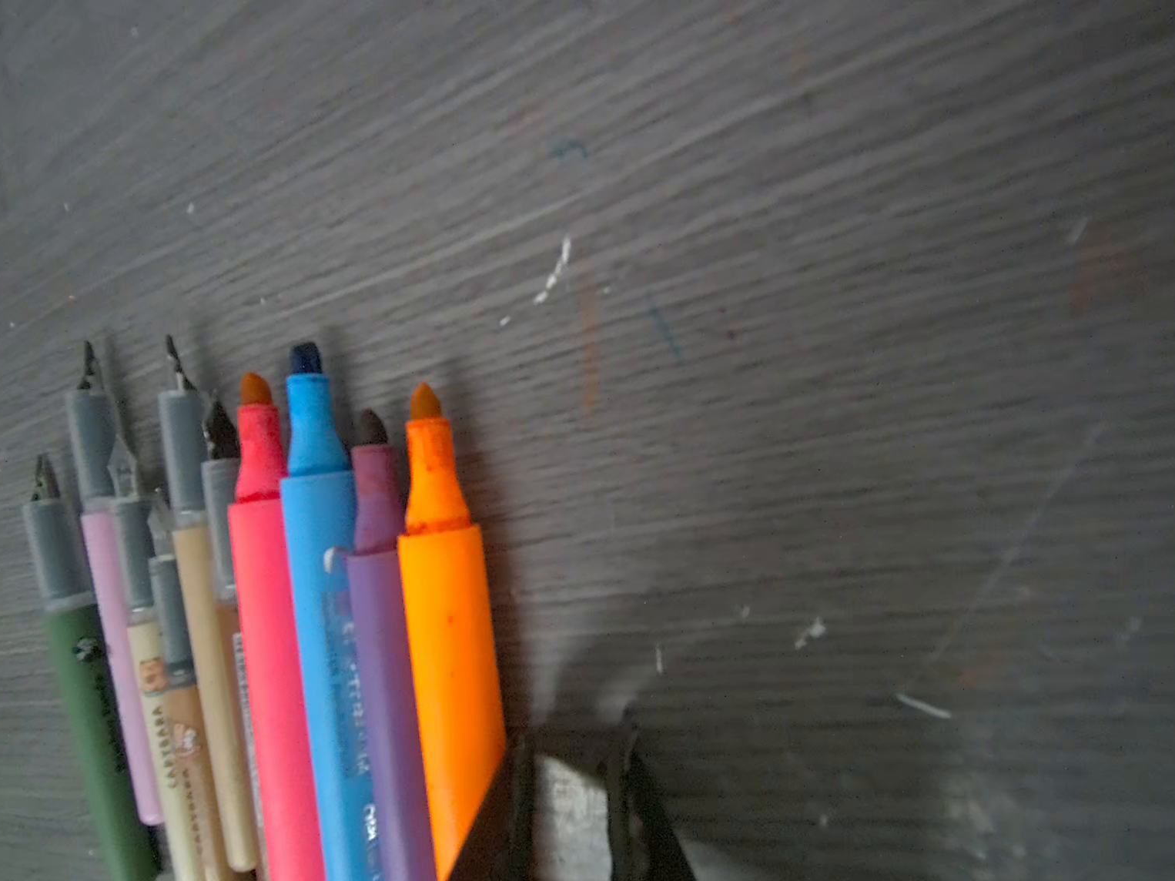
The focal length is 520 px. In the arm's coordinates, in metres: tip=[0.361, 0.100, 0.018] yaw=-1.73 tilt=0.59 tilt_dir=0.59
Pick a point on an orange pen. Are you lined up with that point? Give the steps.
Orange pen: at (446, 638)
Where the gripper would land: (584, 747)
Gap right in the image ≈ -0.020 m
Gap up in the image ≈ 0.022 m
Image right, in the arm's axes = (cos(yaw), sin(yaw)) = (cos(-1.73), sin(-1.73)) = (-0.159, -0.987)
Image up, in the arm's axes = (-sin(yaw), cos(yaw)) = (0.987, -0.159)
Move = gap right × image right + gap up × image up = -0.020 × (-0.159, -0.987) + 0.022 × (0.987, -0.159) = (0.025, 0.016) m
Target = tip + move = (0.361, 0.100) + (0.025, 0.016) = (0.386, 0.116) m
Distance to move = √(0.025² + 0.016²) = 0.030 m
Lined up (within 0.02 m)? 0.030 ≥ 0.02, so no
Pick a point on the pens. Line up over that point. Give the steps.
Pens: at (314, 638)
Where the gripper would land: (584, 747)
Gap right in the image ≈ -0.049 m
Gap up in the image ≈ 0.020 m
Image right, in the arm's axes = (cos(yaw), sin(yaw)) = (cos(-1.73), sin(-1.73)) = (-0.159, -0.987)
Image up, in the arm's axes = (-sin(yaw), cos(yaw)) = (0.987, -0.159)
Move = gap right × image right + gap up × image up = -0.049 × (-0.159, -0.987) + 0.020 × (0.987, -0.159) = (0.028, 0.045) m
Target = tip + move = (0.361, 0.100) + (0.028, 0.045) = (0.389, 0.145) m
Distance to move = √(0.028² + 0.045²) = 0.053 m
Lined up already (within 0.02 m)? 0.053 ≥ 0.02, so no
